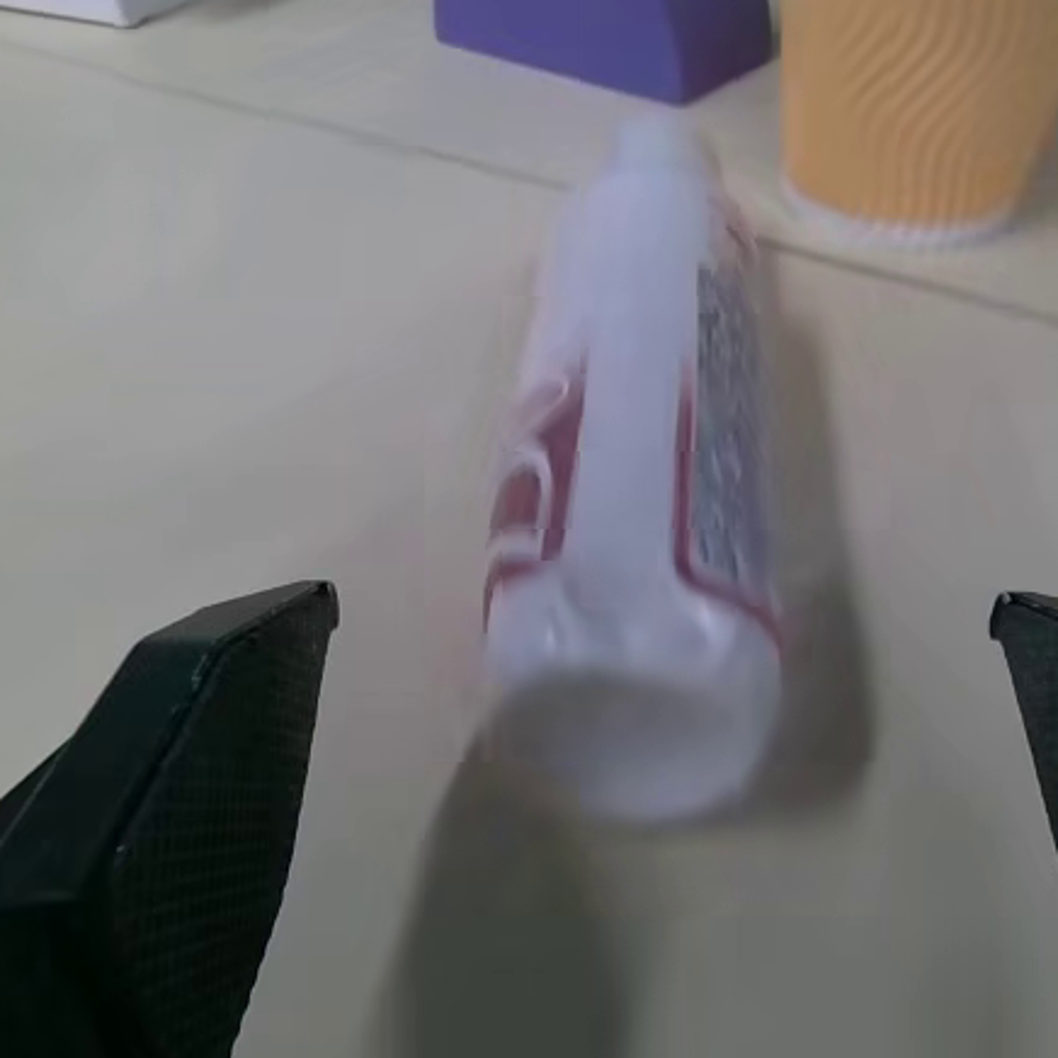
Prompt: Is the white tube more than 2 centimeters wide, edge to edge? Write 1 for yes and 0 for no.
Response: 1

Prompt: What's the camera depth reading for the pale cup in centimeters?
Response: 20.3 centimeters

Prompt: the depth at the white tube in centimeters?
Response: 11.1 centimeters

